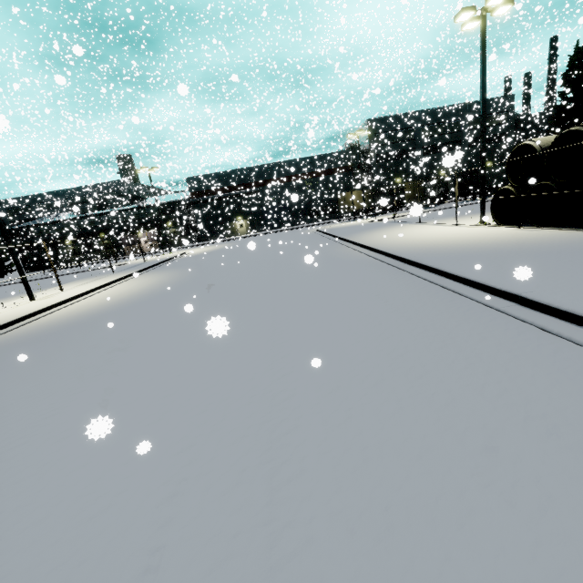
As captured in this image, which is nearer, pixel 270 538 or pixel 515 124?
pixel 270 538

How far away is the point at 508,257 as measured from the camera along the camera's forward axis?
326 inches

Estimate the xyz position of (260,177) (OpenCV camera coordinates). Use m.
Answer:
(-5.24, -19.62, 50.03)

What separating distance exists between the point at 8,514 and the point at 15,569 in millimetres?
804

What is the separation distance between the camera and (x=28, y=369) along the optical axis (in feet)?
22.5

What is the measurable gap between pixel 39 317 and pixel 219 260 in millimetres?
11231

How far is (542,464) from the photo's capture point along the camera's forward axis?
255 cm

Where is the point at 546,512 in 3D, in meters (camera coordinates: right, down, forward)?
(1.91, 1.66, 2.19)

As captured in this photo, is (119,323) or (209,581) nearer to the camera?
(209,581)

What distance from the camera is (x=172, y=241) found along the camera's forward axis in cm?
5156

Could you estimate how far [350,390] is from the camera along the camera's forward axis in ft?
13.2

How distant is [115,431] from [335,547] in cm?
332

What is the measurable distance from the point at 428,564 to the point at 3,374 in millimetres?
9040

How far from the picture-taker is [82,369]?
6309 mm

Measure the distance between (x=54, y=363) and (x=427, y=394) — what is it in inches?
319

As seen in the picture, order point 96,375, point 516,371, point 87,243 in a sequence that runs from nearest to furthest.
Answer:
1. point 516,371
2. point 96,375
3. point 87,243

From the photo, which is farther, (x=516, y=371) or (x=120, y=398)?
(x=120, y=398)

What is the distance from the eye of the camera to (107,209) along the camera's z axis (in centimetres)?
5184

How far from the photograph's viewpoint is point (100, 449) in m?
3.69

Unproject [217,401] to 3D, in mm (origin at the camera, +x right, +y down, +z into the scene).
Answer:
(-1097, 1622, 4309)

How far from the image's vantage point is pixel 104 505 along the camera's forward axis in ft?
9.53

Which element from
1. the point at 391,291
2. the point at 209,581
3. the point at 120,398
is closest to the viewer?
the point at 209,581

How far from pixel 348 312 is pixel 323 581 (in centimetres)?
525
